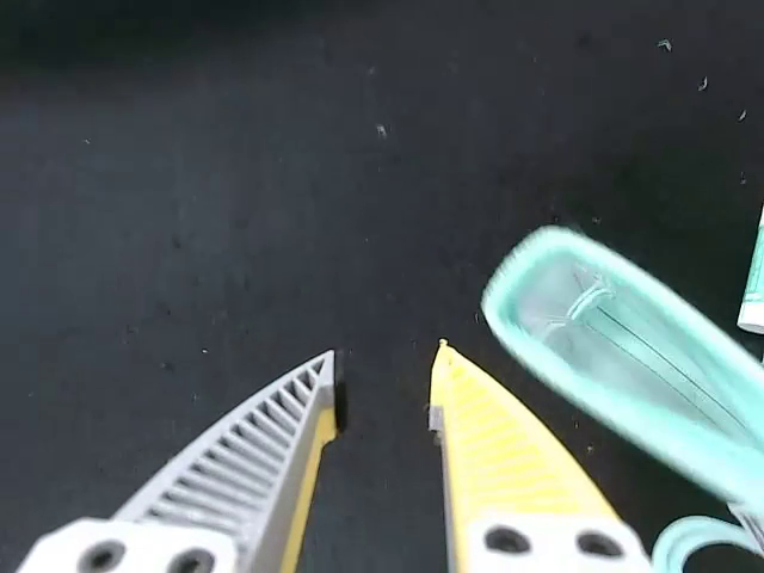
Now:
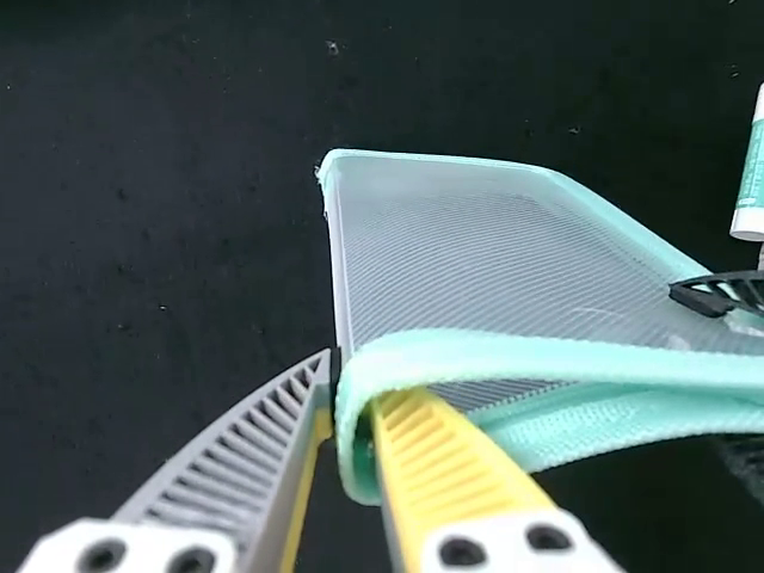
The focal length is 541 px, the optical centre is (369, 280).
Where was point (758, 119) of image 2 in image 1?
[762, 225]
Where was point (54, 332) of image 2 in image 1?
[99, 365]
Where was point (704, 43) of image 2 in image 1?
[717, 151]
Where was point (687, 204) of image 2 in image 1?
[697, 295]
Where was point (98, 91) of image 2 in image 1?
[167, 149]
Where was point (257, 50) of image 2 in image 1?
[313, 126]
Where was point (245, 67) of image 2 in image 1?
[301, 139]
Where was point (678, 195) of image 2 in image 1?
[690, 285]
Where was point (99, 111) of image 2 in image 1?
[166, 167]
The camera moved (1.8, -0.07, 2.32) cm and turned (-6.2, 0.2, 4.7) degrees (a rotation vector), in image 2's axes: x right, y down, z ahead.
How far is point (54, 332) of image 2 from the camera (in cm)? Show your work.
Match in image 1: (99, 365)
Lens distortion: small
Without the rotation = (99, 365) rotated by (6.2, -0.2, -4.7) degrees = (106, 328)
Shift in x = 106 − 54 = 52 px
Pixels from centre = 106 − 369 = -263 px
Depth = (focal length × move right − pixels from centre × move ahead) / shift = (541 × 1.8 − (-263) × 2.32) / 52 = (973.8 − (-610.16)) / 52 = 1583.96 / 52 = 30.5 cm
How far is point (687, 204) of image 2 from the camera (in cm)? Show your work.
Match in image 1: (697, 295)
Lens distortion: small
Without the rotation = (697, 295) rotated by (6.2, -0.2, -4.7) degrees = (694, 209)
Shift in x = 694 − 687 = 7 px, too small to triangulate
Estimated depth ≈ 29.4 cm
